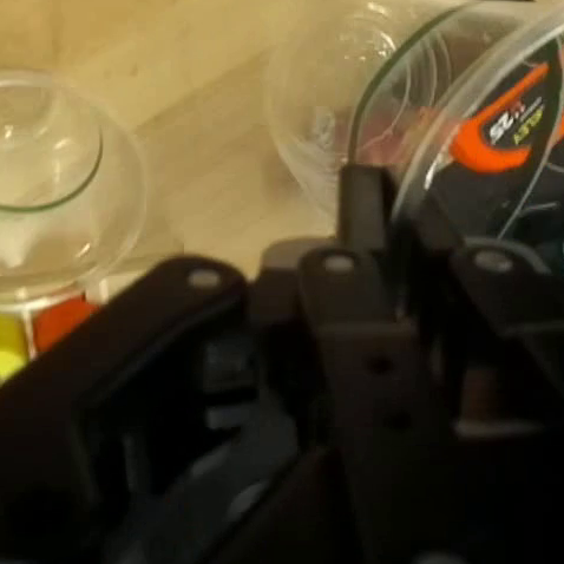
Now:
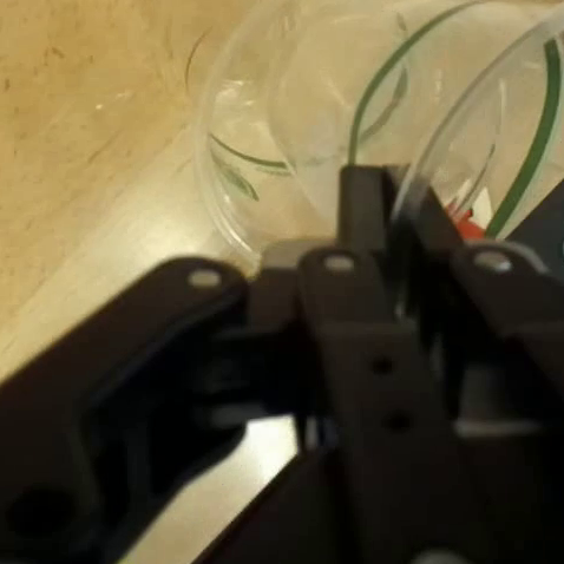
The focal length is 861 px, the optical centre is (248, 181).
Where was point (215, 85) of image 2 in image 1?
out of view
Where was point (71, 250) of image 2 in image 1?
out of view
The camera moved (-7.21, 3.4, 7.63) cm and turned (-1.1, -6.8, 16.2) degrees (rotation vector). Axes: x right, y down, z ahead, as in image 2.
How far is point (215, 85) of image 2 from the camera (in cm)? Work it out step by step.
Same point in image 1: out of view, so can't triangulate
Estimated depth ≈ 33.5 cm
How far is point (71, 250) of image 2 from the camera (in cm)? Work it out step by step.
Same point in image 1: out of view, so can't triangulate
Estimated depth ≈ 34.5 cm
